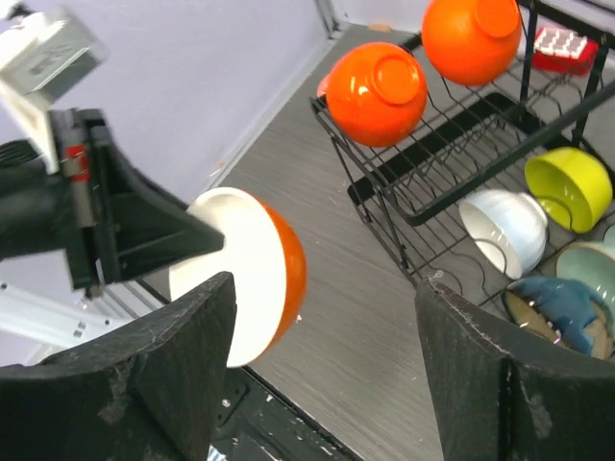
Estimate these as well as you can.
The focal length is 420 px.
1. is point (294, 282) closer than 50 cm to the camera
yep
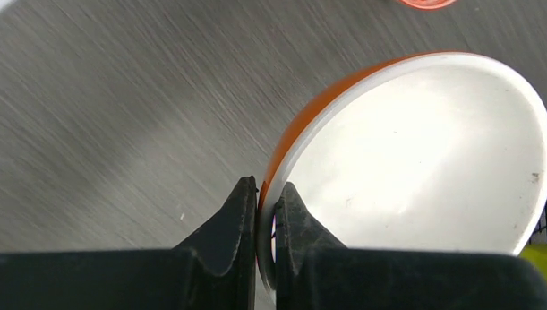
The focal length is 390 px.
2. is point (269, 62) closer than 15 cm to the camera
nope
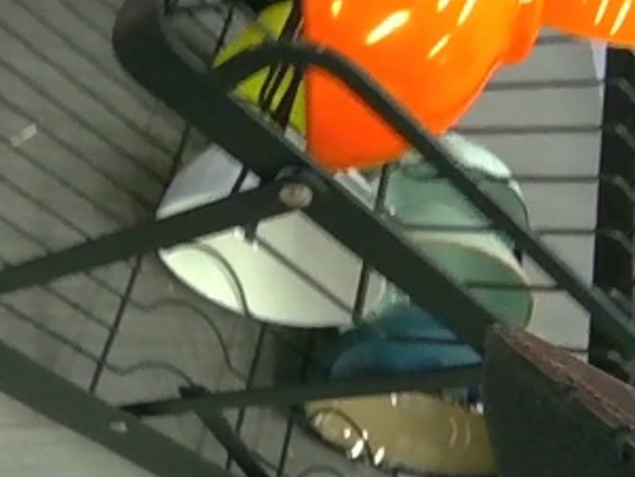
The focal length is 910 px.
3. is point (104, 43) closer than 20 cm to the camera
nope
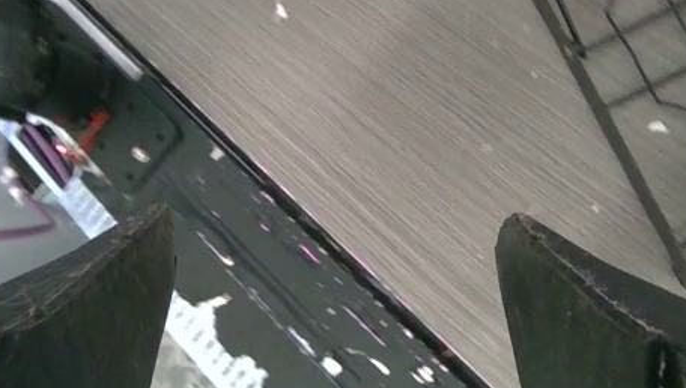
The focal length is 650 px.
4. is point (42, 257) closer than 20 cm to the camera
nope
